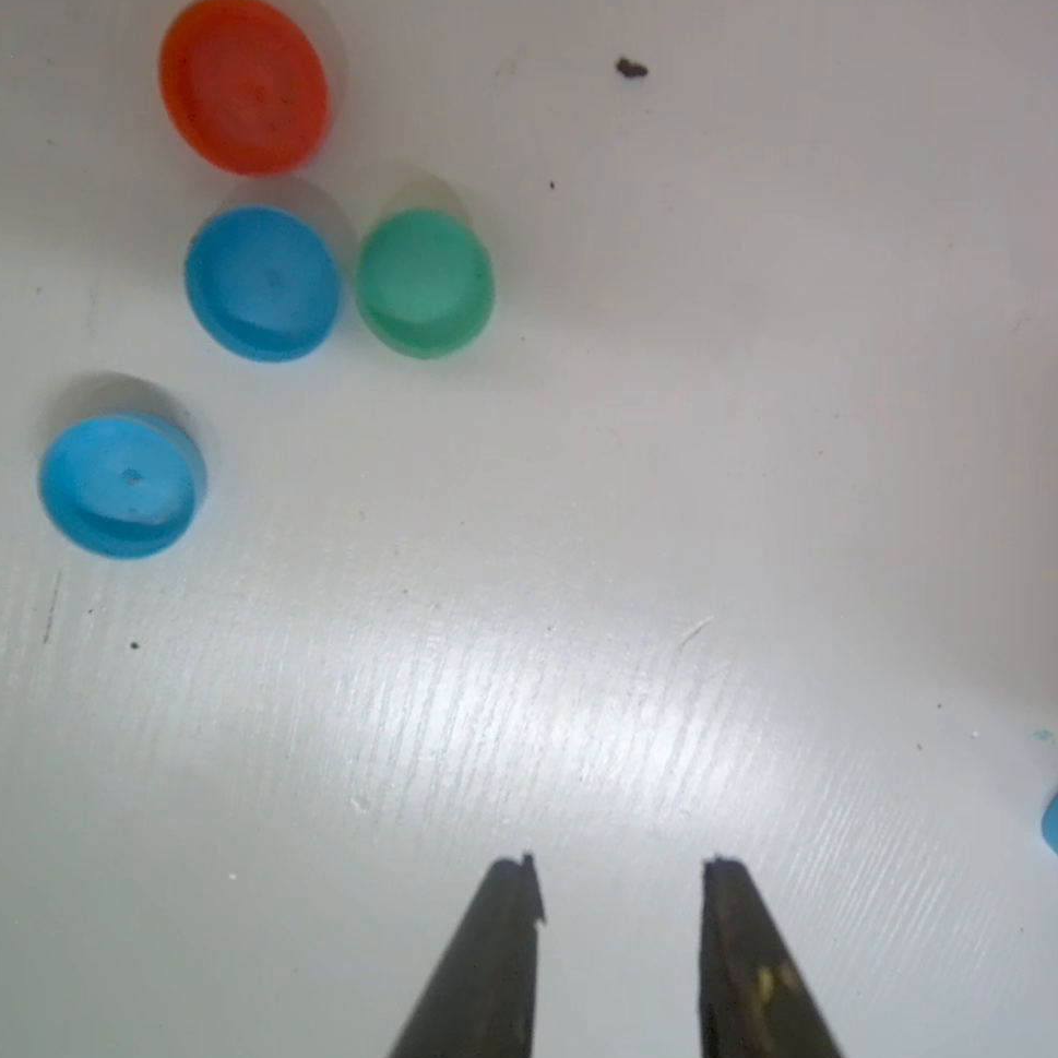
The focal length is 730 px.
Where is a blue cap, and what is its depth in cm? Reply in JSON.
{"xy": [123, 475], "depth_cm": 14.1}
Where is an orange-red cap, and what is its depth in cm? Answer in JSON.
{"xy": [240, 70], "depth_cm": 12.8}
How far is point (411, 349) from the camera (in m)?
0.143
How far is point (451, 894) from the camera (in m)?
0.187
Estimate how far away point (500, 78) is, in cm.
14.0
